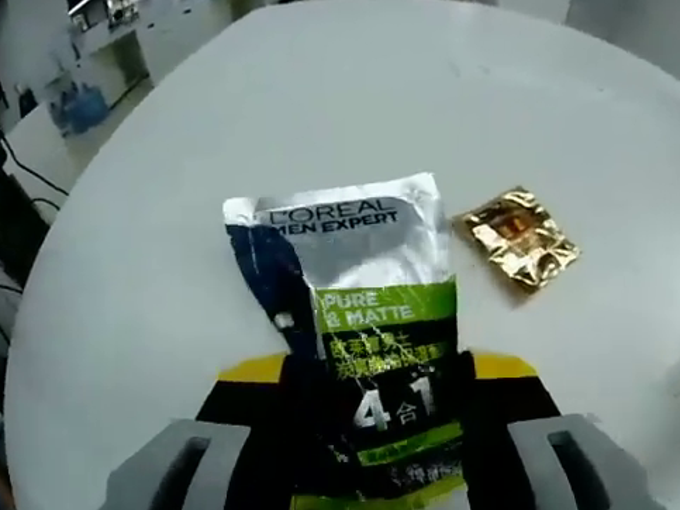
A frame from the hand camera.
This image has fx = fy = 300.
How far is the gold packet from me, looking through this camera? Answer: Approx. 16.1 centimetres.
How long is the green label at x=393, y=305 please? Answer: Approx. 5.5 centimetres.
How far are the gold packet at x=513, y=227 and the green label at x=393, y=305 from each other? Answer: Approx. 9.4 centimetres.
